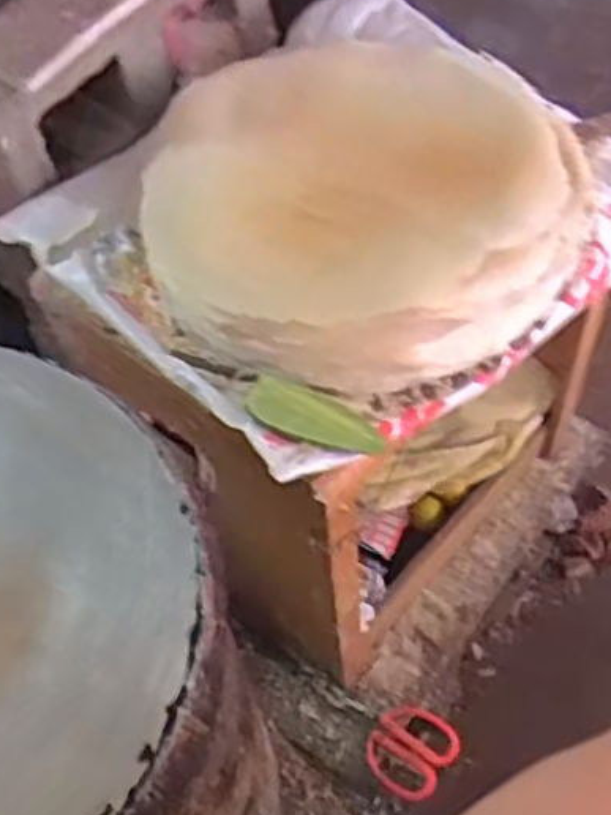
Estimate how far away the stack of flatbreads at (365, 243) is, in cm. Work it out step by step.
Edge pixels: (138, 220), (593, 220)
Real span: about 40.1 cm
Apparent span = 593 - 138 = 455 px
Focal length: about 980 px
Depth = focal length * real span / apparent span = 980 * 40.1 / 455 = 86.4 cm
